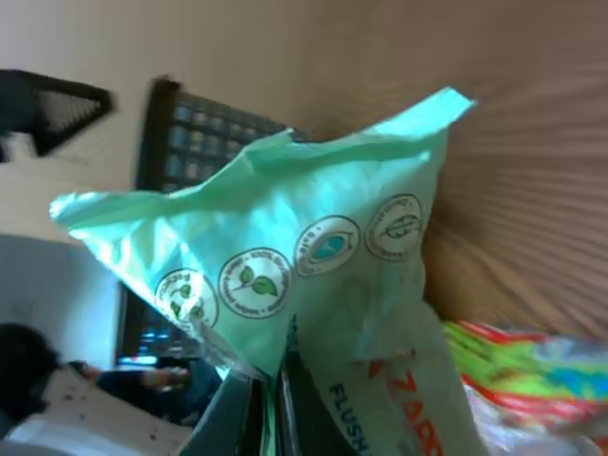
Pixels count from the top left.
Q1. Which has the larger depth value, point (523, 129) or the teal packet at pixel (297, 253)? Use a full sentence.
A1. Of the two, point (523, 129) and the teal packet at pixel (297, 253), the farther is point (523, 129).

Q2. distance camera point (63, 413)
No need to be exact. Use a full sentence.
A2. Relative to the camera, point (63, 413) sits at a depth of 43 cm.

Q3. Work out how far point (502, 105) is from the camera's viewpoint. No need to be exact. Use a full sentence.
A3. The depth of point (502, 105) is 29 cm.

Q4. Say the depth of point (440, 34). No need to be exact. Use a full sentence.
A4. The camera is separated from point (440, 34) by 38 cm.

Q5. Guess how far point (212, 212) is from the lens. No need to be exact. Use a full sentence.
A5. Along the camera's viewing axis, point (212, 212) is 8 cm out.

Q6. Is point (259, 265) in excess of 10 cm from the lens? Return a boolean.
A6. False

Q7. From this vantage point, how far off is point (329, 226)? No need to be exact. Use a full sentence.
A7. Point (329, 226) lies at roughly 9 cm from the camera.

